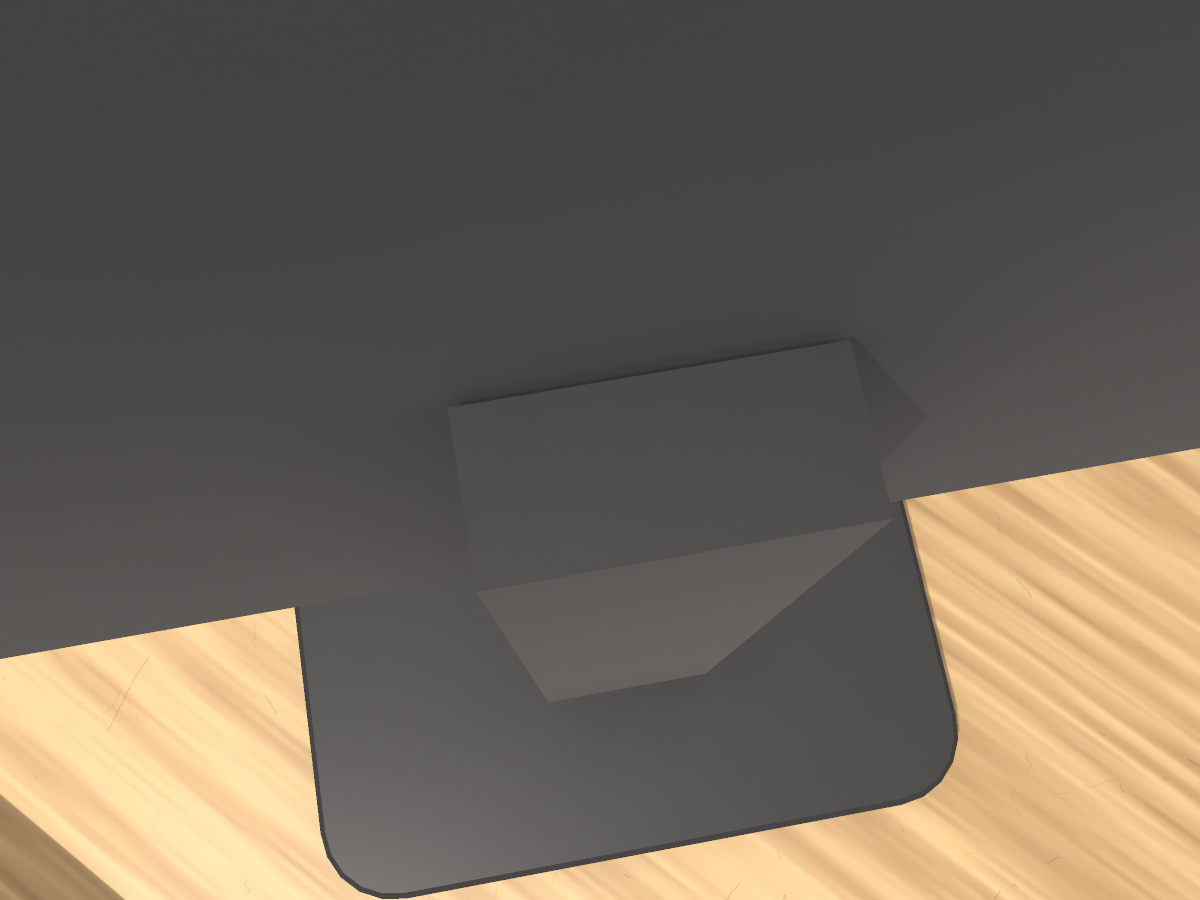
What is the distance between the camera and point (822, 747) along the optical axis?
0.413m

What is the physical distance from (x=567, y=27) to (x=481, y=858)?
36.0 centimetres

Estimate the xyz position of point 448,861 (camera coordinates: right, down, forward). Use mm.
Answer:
(-50, 137, 403)

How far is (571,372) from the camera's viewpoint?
161 mm

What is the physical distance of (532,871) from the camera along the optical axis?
1.323 feet

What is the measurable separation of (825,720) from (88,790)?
0.255m

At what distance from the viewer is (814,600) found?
426 mm

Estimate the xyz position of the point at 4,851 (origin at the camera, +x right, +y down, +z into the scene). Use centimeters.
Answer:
(-20.3, 13.7, 41.2)

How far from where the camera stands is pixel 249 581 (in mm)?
258

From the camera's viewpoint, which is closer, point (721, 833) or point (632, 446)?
point (632, 446)

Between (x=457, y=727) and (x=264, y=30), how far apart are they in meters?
0.356

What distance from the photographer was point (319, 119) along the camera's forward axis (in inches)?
3.62

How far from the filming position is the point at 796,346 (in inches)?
6.60

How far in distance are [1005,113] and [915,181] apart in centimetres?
1.3

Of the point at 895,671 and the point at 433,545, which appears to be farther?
the point at 895,671

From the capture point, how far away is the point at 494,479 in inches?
6.26

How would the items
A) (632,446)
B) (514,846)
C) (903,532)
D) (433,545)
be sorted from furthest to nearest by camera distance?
(903,532) → (514,846) → (433,545) → (632,446)
